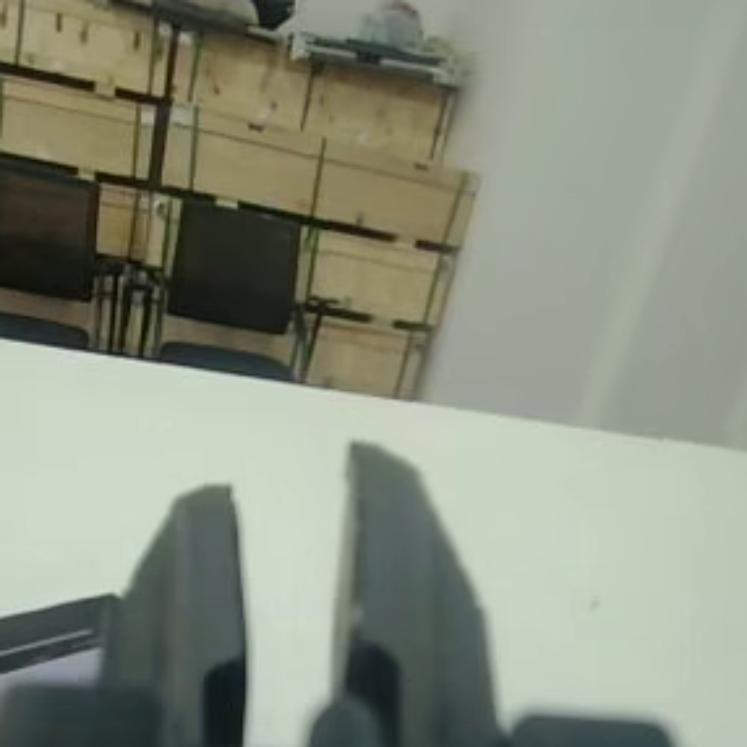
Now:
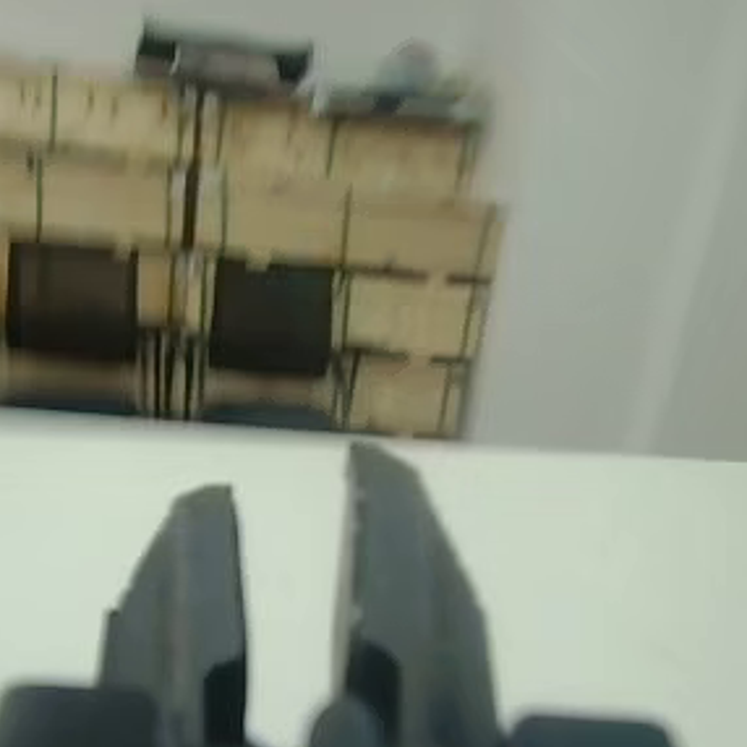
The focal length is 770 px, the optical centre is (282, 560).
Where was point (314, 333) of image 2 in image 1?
[278, 285]
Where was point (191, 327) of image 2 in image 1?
[152, 268]
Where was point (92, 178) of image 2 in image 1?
[57, 105]
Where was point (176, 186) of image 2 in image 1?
[144, 122]
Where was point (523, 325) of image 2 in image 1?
[486, 299]
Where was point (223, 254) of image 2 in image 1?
[189, 197]
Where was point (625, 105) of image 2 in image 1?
[603, 85]
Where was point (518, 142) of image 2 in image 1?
[495, 111]
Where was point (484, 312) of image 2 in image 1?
[450, 280]
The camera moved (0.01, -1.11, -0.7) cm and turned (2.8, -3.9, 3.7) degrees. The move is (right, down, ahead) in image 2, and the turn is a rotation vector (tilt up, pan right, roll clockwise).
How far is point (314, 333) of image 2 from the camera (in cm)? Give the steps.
In image 1: (278, 285)
Lens distortion: small
Without the rotation = (278, 285) rotated by (-2.8, 3.9, -3.7) degrees = (314, 326)
Disparity in y = 326 - 333 = -7 px, too small to triangulate
Depth by eye ~ 247.9 cm
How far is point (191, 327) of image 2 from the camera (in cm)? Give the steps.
In image 1: (152, 268)
Lens distortion: small
Without the rotation = (152, 268) rotated by (-2.8, 3.9, -3.7) degrees = (190, 320)
Disparity in y = 320 - 327 = -7 px, too small to triangulate
Depth by eye ~ 262.4 cm
